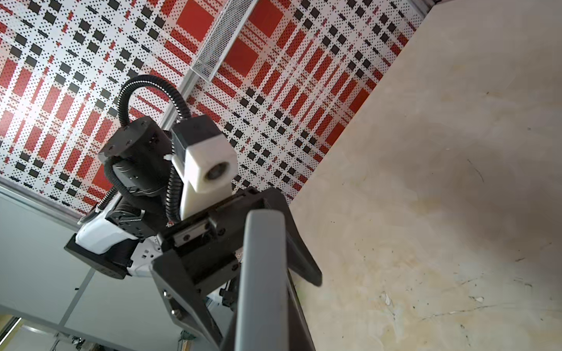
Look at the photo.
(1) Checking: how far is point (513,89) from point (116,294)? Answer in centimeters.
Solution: 112.9 centimeters or so.
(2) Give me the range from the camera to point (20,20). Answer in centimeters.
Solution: Depth: 54.1 centimeters.
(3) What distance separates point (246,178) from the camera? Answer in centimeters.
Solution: I'd estimate 80.3 centimeters.
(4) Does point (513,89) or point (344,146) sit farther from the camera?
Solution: Point (344,146) is further away.
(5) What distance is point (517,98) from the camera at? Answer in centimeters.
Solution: Depth: 40.1 centimeters.
